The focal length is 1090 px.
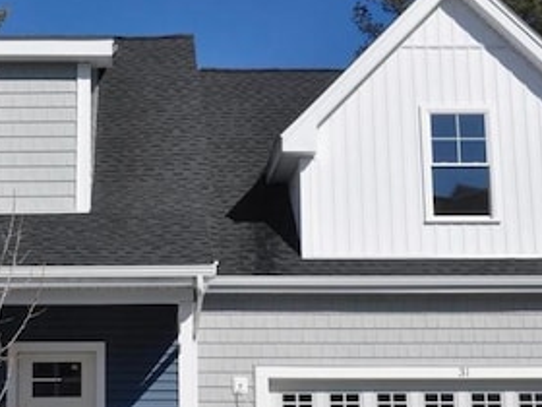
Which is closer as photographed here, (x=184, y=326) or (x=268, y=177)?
(x=184, y=326)

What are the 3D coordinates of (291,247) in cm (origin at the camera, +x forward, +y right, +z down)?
(1264, 23, 50)

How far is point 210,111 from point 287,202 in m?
2.51

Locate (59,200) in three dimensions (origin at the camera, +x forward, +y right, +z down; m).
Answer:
(12.06, -2.36, -0.03)

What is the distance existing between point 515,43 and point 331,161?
101 inches

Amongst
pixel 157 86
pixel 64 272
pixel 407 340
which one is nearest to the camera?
pixel 64 272

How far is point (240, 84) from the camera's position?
16.1 metres

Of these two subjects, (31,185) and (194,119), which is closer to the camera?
(31,185)

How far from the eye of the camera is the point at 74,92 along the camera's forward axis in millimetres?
12468

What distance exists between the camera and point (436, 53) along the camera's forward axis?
13204 mm

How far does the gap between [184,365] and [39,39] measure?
417cm

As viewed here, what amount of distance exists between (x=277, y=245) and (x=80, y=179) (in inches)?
94.0

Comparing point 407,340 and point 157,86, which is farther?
point 157,86

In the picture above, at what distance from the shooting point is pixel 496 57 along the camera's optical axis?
521 inches

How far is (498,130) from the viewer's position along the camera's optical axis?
13036 mm

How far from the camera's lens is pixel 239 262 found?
40.4 feet

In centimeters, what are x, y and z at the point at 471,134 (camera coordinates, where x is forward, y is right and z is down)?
(1306, 230, -79)

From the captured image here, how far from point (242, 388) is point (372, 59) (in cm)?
408

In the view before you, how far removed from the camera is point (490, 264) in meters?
12.5

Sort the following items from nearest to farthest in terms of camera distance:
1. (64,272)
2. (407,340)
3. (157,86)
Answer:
(64,272) → (407,340) → (157,86)

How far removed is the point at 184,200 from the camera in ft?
40.6

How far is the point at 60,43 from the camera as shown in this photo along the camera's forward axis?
1234 centimetres

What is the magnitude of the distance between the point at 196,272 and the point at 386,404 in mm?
3079
